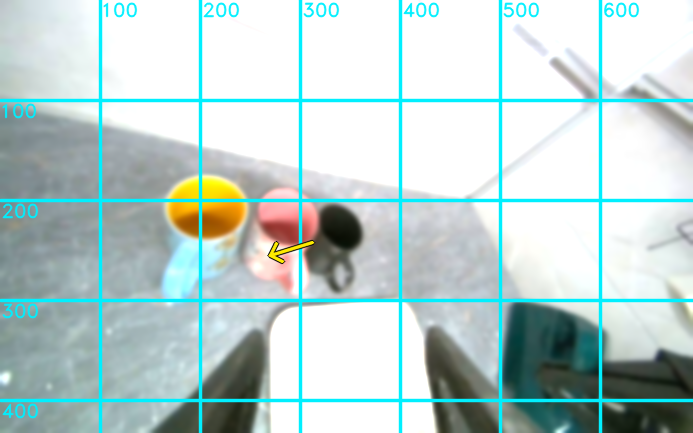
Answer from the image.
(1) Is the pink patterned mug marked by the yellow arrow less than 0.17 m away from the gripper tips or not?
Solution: nope
